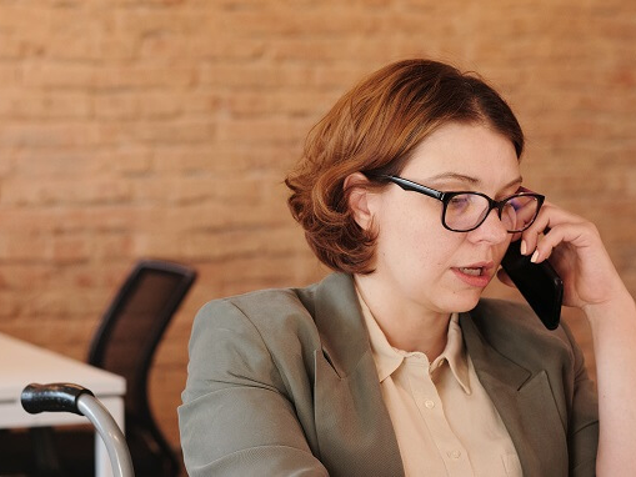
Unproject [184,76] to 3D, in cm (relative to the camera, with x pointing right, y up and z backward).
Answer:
(-42, 51, -403)

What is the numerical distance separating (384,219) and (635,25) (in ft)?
10.6

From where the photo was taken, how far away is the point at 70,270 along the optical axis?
399 centimetres

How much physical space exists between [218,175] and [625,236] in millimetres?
1462

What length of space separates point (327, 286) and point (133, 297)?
6.30ft

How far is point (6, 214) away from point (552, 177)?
1.82 meters

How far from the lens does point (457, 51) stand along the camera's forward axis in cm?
429

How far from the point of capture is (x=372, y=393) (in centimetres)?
143

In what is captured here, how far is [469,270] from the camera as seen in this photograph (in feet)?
4.94

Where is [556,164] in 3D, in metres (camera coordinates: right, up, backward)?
(0.81, 0.25, -4.42)

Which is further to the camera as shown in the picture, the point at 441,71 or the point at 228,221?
the point at 228,221

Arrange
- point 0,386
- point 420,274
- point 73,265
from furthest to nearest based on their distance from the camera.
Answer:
1. point 73,265
2. point 0,386
3. point 420,274

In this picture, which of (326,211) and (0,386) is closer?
(326,211)

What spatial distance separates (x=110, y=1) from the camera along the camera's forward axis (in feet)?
12.9

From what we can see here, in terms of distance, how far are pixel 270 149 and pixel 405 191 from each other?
8.81ft

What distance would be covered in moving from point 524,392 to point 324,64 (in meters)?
2.73

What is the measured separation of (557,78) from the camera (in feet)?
14.4

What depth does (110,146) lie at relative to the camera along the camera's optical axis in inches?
157

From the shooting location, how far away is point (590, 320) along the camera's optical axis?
1671mm

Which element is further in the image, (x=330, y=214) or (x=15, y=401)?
(x=15, y=401)

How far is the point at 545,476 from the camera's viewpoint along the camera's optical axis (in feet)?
4.96

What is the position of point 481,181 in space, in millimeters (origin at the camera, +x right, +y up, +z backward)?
(183, 64, -1465)

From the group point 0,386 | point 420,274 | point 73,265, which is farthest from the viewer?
point 73,265
